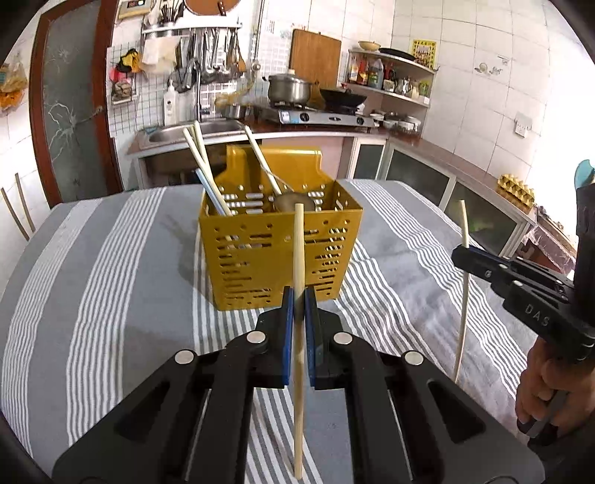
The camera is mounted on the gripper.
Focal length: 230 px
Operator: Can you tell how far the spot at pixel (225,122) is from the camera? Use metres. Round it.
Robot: Depth: 1.09 metres.
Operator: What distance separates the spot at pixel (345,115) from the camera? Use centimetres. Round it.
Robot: 119 centimetres or so.
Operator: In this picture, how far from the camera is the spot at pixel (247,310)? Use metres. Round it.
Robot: Estimated at 0.25 metres.
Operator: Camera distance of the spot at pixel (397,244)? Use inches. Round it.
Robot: It's 15 inches away.
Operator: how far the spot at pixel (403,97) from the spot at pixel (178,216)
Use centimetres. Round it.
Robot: They're about 178 centimetres apart.
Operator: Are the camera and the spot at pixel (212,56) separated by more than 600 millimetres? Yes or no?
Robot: yes
